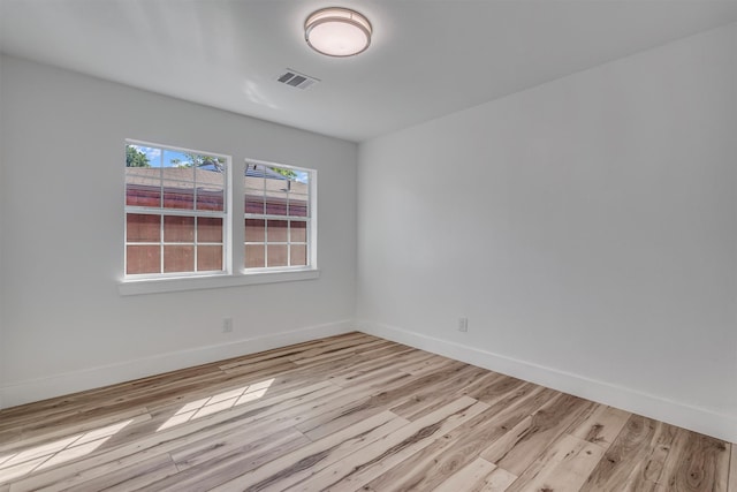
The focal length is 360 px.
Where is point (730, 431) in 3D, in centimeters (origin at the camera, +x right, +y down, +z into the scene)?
(217, 111, 214)

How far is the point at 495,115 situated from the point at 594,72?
32.0 inches

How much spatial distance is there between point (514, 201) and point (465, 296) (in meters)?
1.03

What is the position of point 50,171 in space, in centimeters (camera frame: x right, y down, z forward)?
(-240, -56, 270)

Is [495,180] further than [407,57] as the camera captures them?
Yes

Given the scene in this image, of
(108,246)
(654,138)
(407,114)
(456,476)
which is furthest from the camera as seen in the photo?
(407,114)

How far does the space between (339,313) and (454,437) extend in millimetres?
2580

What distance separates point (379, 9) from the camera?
201 centimetres

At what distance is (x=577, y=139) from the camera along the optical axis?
9.16 ft

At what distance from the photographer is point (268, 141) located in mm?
3900

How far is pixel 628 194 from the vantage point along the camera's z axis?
8.35 ft

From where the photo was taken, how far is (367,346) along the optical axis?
4070mm

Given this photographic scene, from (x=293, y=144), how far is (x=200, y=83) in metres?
1.28

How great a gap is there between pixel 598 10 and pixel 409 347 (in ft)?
10.8

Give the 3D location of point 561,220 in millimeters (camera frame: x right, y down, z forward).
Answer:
(1551, -204, 2881)

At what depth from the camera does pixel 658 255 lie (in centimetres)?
242

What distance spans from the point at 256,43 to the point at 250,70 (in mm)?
404

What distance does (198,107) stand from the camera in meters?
3.39

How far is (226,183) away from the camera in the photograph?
12.1 feet

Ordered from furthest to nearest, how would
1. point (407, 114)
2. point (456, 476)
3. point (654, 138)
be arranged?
point (407, 114)
point (654, 138)
point (456, 476)

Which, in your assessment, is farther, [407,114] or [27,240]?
[407,114]

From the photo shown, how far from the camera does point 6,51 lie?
2.47 meters

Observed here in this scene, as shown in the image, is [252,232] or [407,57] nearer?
[407,57]
